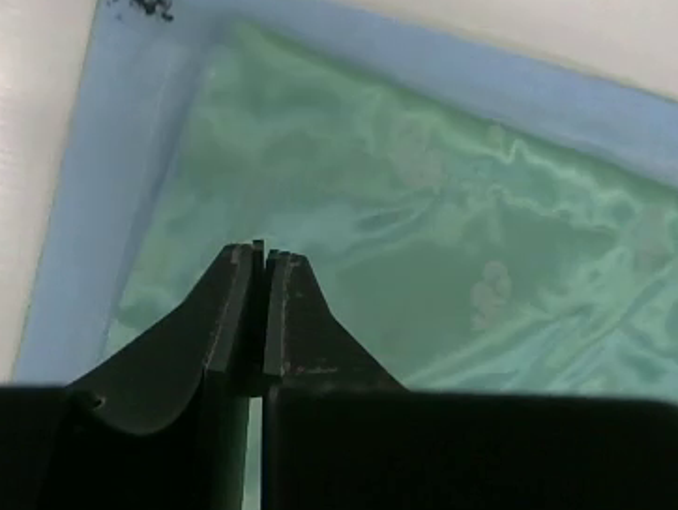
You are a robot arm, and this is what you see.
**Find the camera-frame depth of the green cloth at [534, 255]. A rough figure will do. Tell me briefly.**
It's 312 mm away.

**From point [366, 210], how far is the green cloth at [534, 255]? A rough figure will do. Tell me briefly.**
I'd say 78 mm.

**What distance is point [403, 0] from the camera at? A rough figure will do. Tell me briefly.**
Close to 270 mm.

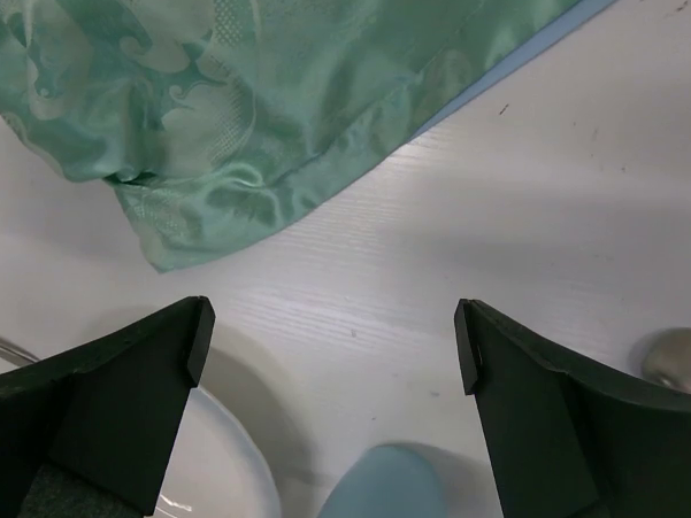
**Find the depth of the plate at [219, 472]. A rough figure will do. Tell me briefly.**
It's 360 mm away.

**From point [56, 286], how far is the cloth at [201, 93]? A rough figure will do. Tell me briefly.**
I'd say 223 mm.

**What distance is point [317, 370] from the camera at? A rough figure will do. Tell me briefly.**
Close to 309 mm.

